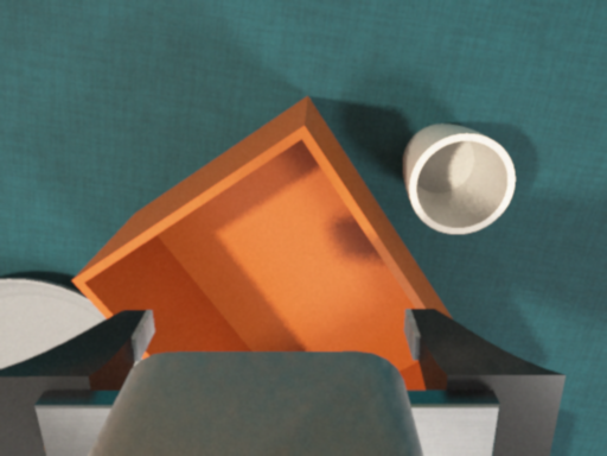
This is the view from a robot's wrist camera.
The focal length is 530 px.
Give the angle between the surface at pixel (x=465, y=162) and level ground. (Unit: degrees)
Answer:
0 degrees
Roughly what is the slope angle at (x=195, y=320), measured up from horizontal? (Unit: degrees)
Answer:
90 degrees
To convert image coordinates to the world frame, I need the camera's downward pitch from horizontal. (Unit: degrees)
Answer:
69 degrees
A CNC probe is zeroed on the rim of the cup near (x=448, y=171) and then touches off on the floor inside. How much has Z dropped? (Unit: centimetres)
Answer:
4.2 centimeters
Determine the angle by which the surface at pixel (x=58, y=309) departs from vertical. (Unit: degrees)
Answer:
90 degrees
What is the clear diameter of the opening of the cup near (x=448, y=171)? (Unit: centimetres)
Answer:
4.0 centimeters
